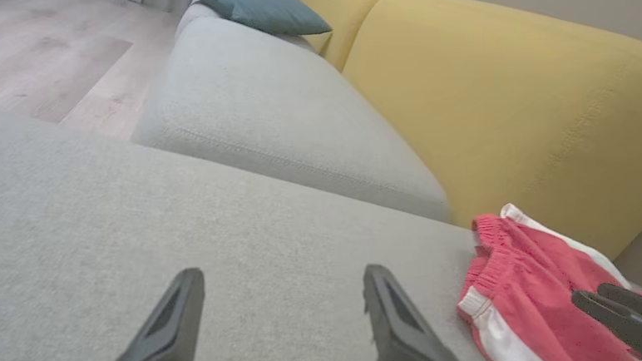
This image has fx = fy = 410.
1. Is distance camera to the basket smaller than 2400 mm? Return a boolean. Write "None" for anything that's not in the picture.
None
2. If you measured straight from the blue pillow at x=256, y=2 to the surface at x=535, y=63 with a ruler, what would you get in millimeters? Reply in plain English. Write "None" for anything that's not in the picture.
The estimated distance from the surface at x=535, y=63 to the blue pillow at x=256, y=2 is 1151 mm.
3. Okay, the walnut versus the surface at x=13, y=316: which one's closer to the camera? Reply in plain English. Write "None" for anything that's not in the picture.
None
